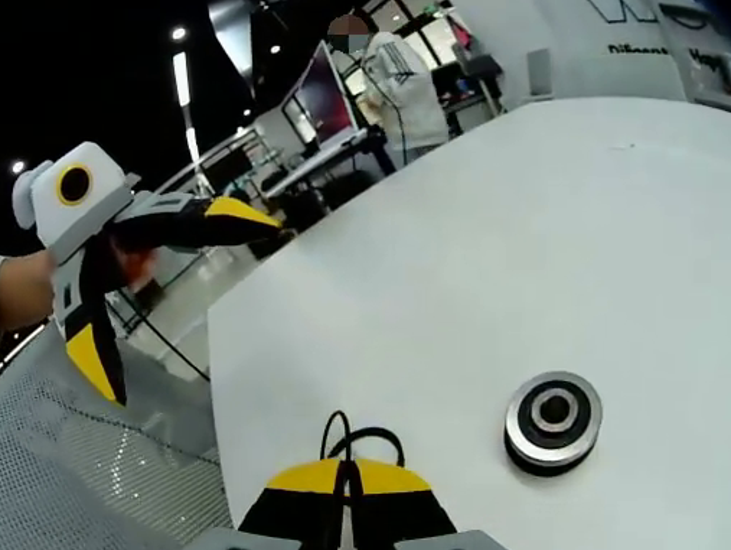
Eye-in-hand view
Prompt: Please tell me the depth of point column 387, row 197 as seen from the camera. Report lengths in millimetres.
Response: 518 mm

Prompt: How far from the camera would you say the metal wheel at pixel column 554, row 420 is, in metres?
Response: 0.092 m

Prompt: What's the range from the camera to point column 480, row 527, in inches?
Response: 3.3 in

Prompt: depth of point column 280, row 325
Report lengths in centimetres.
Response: 31.0 cm

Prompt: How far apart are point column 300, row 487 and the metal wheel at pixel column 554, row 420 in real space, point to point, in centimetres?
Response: 9.5 cm

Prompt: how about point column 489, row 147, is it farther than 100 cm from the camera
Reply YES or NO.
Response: NO

